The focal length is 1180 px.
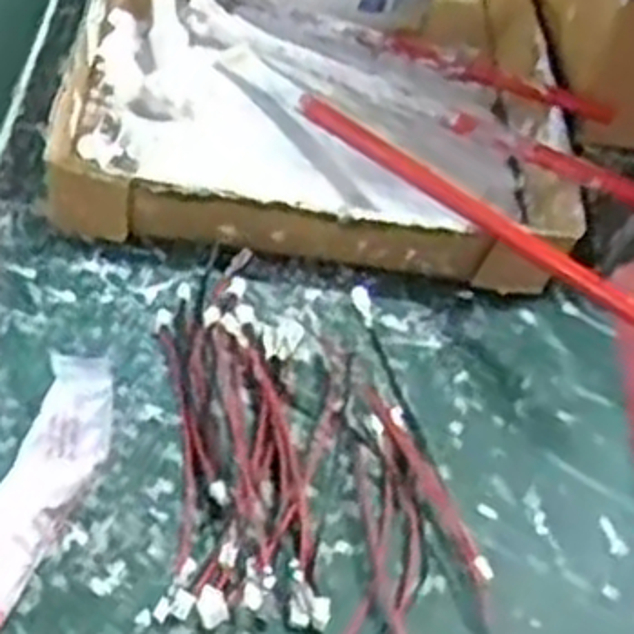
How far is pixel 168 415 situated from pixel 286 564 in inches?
3.03

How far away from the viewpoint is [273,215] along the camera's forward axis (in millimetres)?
499

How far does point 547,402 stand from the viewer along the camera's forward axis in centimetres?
49.7

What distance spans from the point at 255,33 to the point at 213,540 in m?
0.293

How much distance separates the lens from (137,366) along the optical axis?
46.7 cm

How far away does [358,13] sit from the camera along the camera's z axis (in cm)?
64.6

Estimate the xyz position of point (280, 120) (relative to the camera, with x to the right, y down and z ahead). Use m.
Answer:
(-0.018, -0.097, 0.584)

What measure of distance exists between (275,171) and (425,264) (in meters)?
0.096

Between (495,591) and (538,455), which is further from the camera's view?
(538,455)

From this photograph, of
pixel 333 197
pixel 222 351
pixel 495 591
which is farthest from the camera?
pixel 333 197

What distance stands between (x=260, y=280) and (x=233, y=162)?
0.275ft

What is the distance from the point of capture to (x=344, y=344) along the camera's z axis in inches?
19.39

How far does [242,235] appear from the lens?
19.94 inches

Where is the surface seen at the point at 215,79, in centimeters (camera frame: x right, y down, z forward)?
(-5.0, -11.9, 58.1)

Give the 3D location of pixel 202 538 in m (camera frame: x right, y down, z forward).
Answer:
(-0.040, 0.077, 0.420)

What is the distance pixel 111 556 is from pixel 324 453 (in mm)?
91

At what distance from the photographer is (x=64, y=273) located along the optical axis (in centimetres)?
49.2

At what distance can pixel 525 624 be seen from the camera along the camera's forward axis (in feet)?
1.392

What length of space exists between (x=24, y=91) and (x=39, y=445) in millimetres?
214

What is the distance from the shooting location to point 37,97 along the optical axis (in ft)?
1.838

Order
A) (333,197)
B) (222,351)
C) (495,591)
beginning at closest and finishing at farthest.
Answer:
1. (495,591)
2. (222,351)
3. (333,197)

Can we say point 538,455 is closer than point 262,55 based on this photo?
Yes
